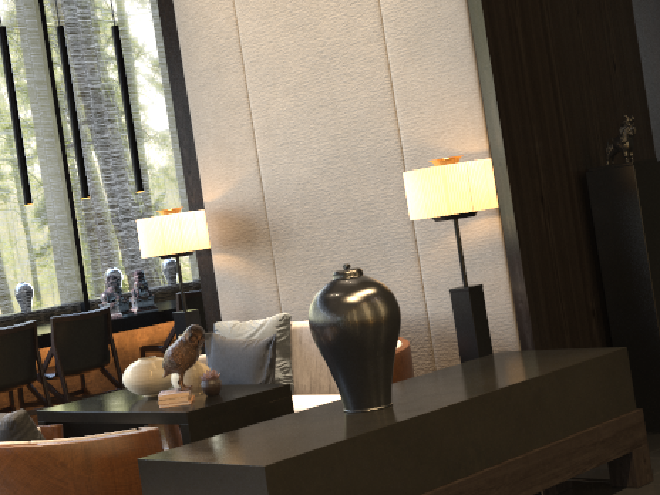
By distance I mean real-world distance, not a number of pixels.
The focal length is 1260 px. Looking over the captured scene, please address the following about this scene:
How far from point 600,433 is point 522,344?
3.22 ft

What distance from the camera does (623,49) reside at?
6363 mm

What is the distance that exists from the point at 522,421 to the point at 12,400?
4460mm

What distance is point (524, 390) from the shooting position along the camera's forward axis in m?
4.43

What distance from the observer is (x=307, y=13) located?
6.26 metres

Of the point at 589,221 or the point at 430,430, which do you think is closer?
the point at 430,430

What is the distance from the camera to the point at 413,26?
19.1 feet

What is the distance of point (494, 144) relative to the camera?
5.61 metres

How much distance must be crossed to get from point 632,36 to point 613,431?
243 centimetres

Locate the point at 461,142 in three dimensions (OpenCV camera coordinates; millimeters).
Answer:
(582, -469, 5732)

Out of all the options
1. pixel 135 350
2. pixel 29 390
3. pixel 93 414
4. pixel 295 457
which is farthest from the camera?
pixel 135 350

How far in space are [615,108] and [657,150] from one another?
2296mm

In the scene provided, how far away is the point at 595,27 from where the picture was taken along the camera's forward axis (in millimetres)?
6192

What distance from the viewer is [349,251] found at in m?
6.26

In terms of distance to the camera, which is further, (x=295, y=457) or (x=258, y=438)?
(x=258, y=438)

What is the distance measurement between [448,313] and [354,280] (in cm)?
174

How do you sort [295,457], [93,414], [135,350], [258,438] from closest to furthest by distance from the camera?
1. [295,457]
2. [258,438]
3. [93,414]
4. [135,350]

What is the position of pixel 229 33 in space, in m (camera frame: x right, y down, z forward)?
(-0.53, -1.13, 6.64)

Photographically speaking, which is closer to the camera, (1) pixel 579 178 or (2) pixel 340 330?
(2) pixel 340 330

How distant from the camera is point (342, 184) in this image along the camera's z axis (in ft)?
20.5

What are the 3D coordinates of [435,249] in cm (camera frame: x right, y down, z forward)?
(48, 1, 590)

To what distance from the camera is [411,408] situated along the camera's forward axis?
4158mm

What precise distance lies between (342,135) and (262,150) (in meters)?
0.56
